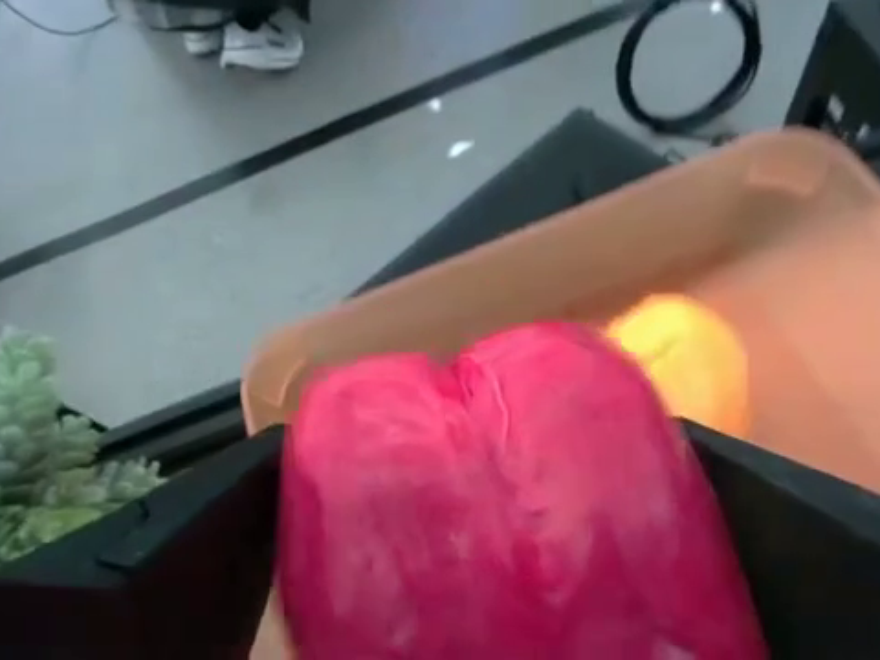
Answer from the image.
[request] The orange bin near <857, 257> — left of the gripper or not? (yes/no)
[reply] no
[request] The red fruit near <517, 495>, left or right of the fingertips, and how much?
[reply] right 0.3 cm
[request] vertical offset, wrist-cam image, gripper line to the orange bin near <857, 257>
[reply] up 1.8 cm
[request] Advance the TCP 4.7 cm along its approach direction: would it remain short of the orange bin near <857, 257>? (yes/no)
[reply] yes
[request] Estimate the distance from the camera to the red fruit near <517, 495>.
[reply] 7.9 cm
